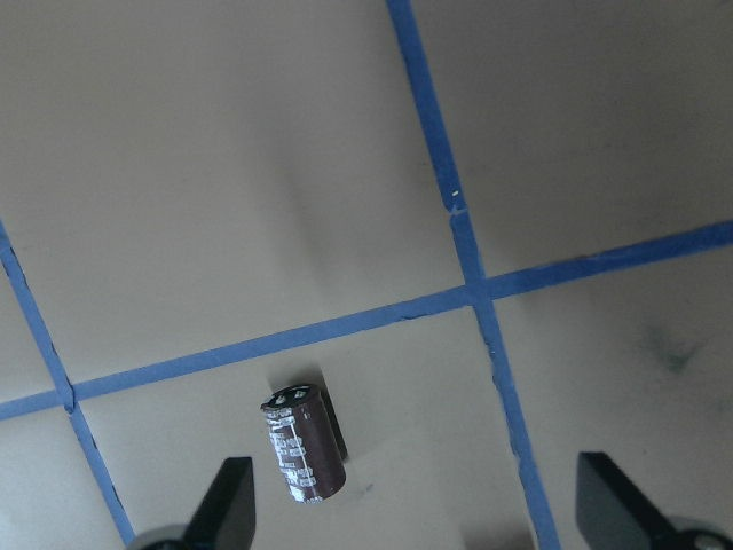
<question>Is pixel (100, 438) nearer to the camera than pixel (519, 387), or the other way round? Reply in plain English.</question>
<answer>Of the two, pixel (519, 387) and pixel (100, 438), the one nearest the camera is pixel (519, 387).</answer>
<question>Estimate depth: pixel (335, 40). Reply in plain English.</question>
<answer>From where the picture was taken, pixel (335, 40) is about 236 mm away.</answer>
<question>farther from camera: pixel (684, 57) than pixel (627, 387)?</question>
<answer>no</answer>
<question>From the camera, how far is pixel (302, 177)? Reply in plain English.</question>
<answer>The scene depth at pixel (302, 177) is 253 mm.</answer>
